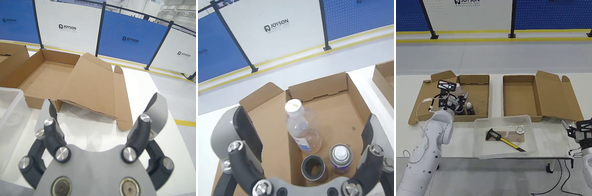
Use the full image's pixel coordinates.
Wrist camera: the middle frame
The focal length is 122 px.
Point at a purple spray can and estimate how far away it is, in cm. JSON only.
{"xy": [341, 159], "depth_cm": 21.7}
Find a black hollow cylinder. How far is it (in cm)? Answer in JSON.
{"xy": [313, 168], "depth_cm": 30.1}
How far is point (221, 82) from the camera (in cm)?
232.3
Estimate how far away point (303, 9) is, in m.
1.787
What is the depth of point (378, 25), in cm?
207.5
